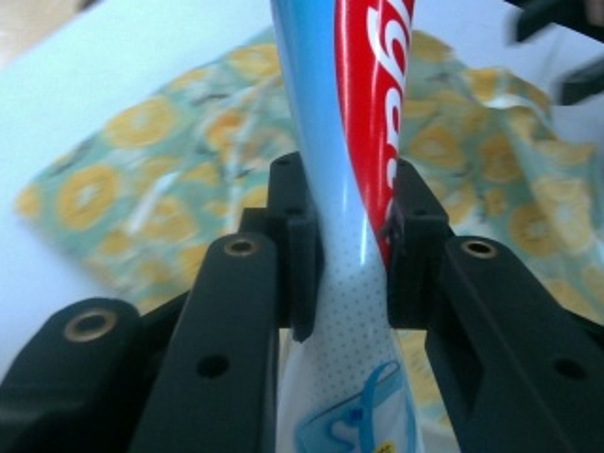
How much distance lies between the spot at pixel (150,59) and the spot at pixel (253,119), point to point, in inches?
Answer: 5.0 in
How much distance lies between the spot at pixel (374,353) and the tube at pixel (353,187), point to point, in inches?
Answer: 1.5 in
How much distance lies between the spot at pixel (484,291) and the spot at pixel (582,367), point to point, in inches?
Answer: 0.7 in
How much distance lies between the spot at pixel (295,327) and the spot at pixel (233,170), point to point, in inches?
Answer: 8.5 in
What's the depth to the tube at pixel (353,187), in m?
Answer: 0.091 m
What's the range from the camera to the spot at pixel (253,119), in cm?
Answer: 30.9 cm
